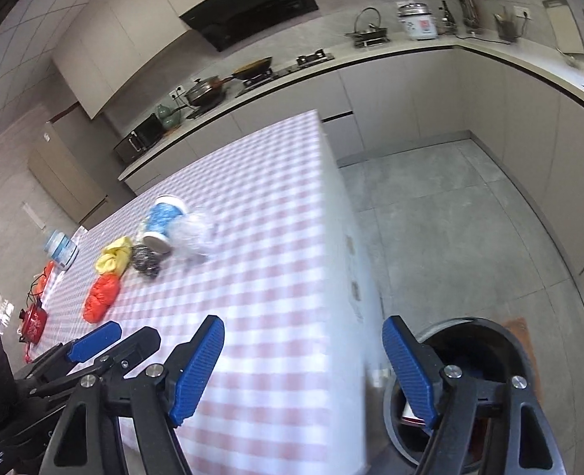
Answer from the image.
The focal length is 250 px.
Tell me which of point x=353, y=393 and the black bin sits nearer to the lens.
Answer:
Point x=353, y=393, it seems.
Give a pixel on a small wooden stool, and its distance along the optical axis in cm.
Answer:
I can't see the small wooden stool here.
Is point x=145, y=163 or the grey tiled floor located at x=444, y=223 the nearer one?
Answer:
I'd say the grey tiled floor located at x=444, y=223.
